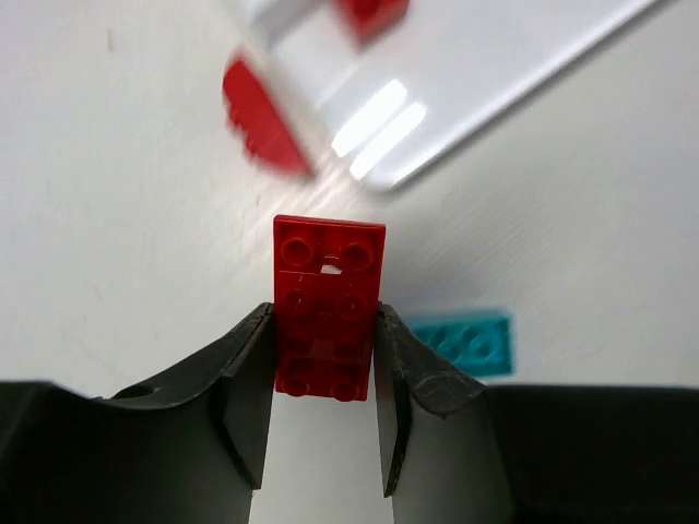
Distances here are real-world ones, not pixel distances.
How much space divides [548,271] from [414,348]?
0.17 m

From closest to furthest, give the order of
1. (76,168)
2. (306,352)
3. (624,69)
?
(306,352), (624,69), (76,168)

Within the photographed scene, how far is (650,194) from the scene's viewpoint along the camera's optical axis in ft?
0.75

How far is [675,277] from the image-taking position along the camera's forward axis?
233 mm

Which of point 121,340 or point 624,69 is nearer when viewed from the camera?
point 624,69

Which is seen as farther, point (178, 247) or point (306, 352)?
point (178, 247)

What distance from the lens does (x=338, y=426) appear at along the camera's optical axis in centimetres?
25.3

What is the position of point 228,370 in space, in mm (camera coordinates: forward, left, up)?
(86, 23, -21)

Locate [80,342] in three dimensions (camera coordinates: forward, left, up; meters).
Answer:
(0.256, 0.157, -0.046)

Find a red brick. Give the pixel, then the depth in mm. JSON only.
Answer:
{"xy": [329, 274], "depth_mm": 123}

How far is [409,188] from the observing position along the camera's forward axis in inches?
9.27

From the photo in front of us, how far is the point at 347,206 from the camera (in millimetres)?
238

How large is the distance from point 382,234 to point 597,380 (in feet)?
0.65

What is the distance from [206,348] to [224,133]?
0.17 meters

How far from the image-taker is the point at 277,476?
25.8cm

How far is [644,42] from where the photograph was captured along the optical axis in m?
0.22

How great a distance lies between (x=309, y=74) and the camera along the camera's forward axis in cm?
22.9

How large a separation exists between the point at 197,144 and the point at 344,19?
0.336ft
